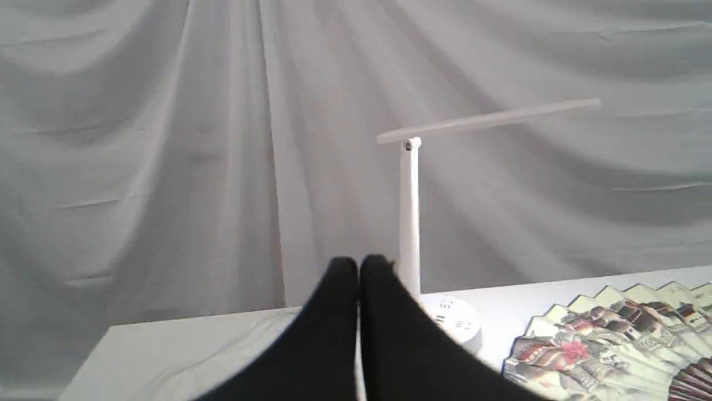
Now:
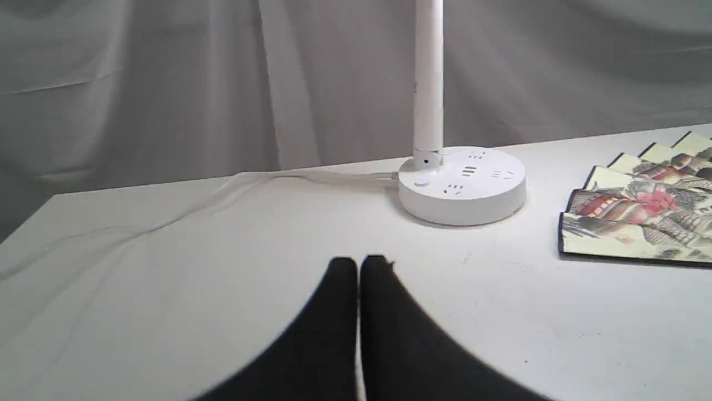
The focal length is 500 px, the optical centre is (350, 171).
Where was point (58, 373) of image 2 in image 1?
out of view
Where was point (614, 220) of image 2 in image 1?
[542, 366]
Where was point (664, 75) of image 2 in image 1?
[614, 201]
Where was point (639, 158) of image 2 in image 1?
[567, 309]
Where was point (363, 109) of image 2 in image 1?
[357, 227]
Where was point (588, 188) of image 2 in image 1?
[527, 336]
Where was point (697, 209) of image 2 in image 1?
[601, 358]
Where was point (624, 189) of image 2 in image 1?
[552, 338]
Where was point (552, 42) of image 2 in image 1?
[518, 171]
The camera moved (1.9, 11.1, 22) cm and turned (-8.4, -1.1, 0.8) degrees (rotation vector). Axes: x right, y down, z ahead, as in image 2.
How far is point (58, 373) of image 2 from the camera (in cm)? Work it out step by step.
Match in image 1: out of view, so can't triangulate
Depth ≈ 39.8 cm
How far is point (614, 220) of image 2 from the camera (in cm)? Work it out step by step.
Match in image 1: (542, 366)
Lens distortion: small
Without the rotation = (542, 366) rotated by (8.4, 1.1, -0.8) degrees = (546, 284)
Parallax in x = 546 - 614 = -68 px
Pixels from centre = 546 - 350 = 196 px
Depth = (focal length × move right - pixels from centre × move ahead) / parallax = (500 × 1.9 - 196 × 22) / (-68) = (950 - 4312) / (-68) = -3362 / (-68) = 49.4 cm
